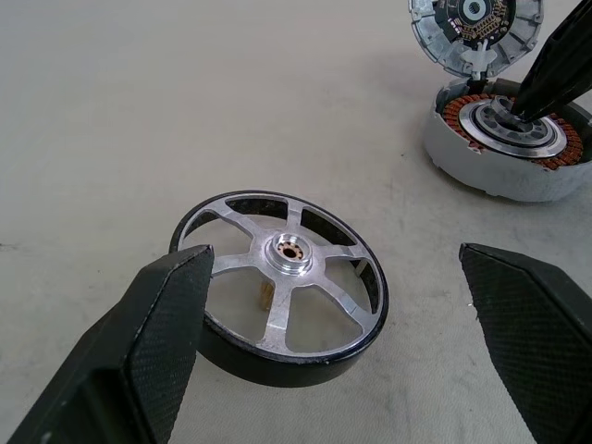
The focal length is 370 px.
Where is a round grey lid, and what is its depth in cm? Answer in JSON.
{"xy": [475, 37], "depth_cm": 17.5}
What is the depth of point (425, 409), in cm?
10.0
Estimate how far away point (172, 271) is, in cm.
7.3
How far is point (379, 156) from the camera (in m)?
0.176
